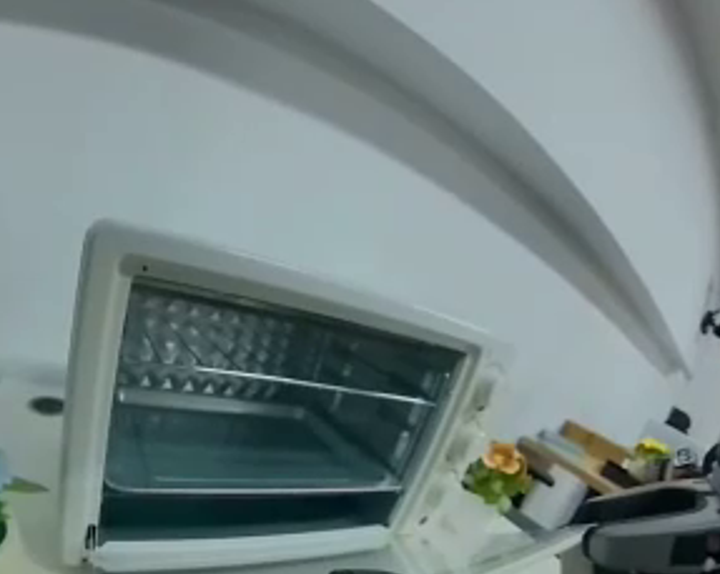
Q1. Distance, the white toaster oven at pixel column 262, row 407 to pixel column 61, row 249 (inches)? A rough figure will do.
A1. 16 in.

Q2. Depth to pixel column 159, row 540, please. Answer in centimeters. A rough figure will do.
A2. 22 cm.

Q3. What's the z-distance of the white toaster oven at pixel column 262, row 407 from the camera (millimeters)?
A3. 487 mm.

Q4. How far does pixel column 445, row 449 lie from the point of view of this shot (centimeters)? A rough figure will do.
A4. 38 cm.

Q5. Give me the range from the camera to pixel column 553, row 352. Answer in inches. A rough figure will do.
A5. 58 in.

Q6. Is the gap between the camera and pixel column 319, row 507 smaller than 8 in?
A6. No.

